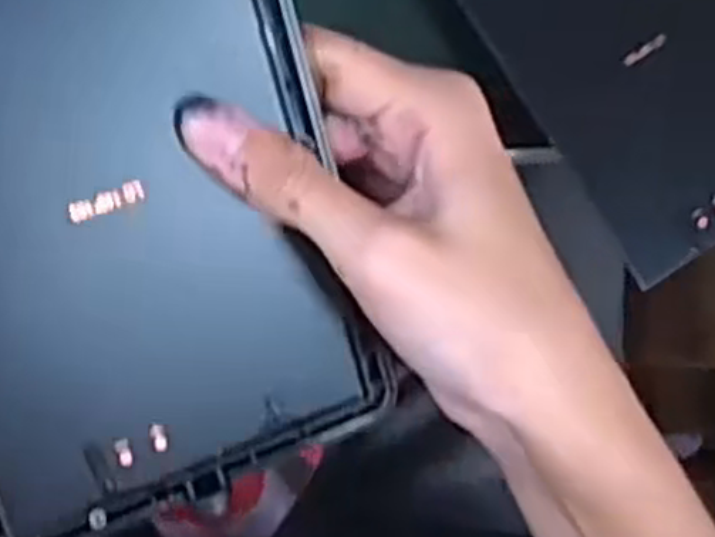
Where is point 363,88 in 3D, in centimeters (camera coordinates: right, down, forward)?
(0.1, -4.6, 27.2)

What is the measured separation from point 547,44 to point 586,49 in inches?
0.59

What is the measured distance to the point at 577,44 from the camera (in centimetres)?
41.0

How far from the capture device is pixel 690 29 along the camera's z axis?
420 millimetres

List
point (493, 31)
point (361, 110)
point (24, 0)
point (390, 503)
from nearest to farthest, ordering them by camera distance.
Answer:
1. point (24, 0)
2. point (361, 110)
3. point (493, 31)
4. point (390, 503)

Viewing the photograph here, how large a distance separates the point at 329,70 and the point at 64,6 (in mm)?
67

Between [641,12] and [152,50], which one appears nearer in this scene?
[152,50]

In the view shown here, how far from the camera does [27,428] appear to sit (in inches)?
10.43

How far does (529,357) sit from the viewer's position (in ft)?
0.85

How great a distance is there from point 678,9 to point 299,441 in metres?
0.24

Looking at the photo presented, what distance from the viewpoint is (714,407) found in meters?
0.94

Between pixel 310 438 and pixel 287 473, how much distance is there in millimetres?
365

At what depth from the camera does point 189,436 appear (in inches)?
11.14

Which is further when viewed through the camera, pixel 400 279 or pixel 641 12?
pixel 641 12

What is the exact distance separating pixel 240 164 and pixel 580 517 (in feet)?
0.45

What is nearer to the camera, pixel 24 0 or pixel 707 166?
pixel 24 0

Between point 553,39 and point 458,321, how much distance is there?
189 millimetres

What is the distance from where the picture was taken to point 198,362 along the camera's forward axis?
281 millimetres

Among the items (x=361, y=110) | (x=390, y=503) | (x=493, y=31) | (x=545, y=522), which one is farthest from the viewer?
(x=390, y=503)

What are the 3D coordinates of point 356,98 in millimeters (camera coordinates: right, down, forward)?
(-1, -44, 271)

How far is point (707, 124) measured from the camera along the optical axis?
42.3 cm

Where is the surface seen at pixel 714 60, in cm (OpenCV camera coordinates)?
(14.0, -8.2, 42.4)

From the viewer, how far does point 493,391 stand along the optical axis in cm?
26.1
